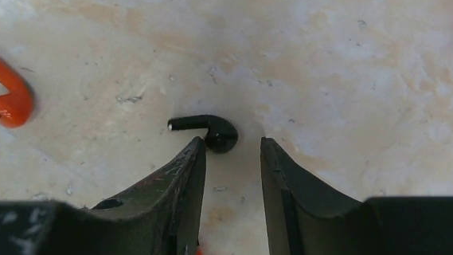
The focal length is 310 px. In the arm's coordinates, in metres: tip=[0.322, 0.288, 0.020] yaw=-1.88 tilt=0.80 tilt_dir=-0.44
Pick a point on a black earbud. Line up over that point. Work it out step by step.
Black earbud: pixel (221, 133)
Where the gripper would land: (234, 142)
Gap right in the picture ≈ -0.007 m
Gap up in the picture ≈ 0.004 m
Picture right, in the arm's axes = (cos(yaw), sin(yaw)) = (cos(-1.88), sin(-1.88)) = (-0.304, -0.953)
Picture up, in the arm's axes = (-sin(yaw), cos(yaw)) = (0.953, -0.304)
Move = gap right × picture right + gap up × picture up = -0.007 × (-0.304, -0.953) + 0.004 × (0.953, -0.304) = (0.006, 0.005) m
Goal = tip + move = (0.322, 0.288) + (0.006, 0.005) = (0.328, 0.293) m
Distance to move = √(0.006² + 0.005²) = 0.008 m
Lined up before moving (within 0.02 m)? 0.008 < 0.02, so yes
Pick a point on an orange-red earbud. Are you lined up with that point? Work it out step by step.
Orange-red earbud: pixel (8, 100)
Where the gripper would land: (234, 142)
Gap right in the picture ≈ -0.096 m
Gap up in the picture ≈ 0.021 m
Picture right, in the arm's axes = (cos(yaw), sin(yaw)) = (cos(-1.88), sin(-1.88)) = (-0.304, -0.953)
Picture up, in the arm's axes = (-sin(yaw), cos(yaw)) = (0.953, -0.304)
Move = gap right × picture right + gap up × picture up = -0.096 × (-0.304, -0.953) + 0.021 × (0.953, -0.304) = (0.049, 0.085) m
Goal = tip + move = (0.322, 0.288) + (0.049, 0.085) = (0.371, 0.373) m
Distance to move = √(0.049² + 0.085²) = 0.098 m
Lined up (within 0.02 m)? 0.098 ≥ 0.02, so no
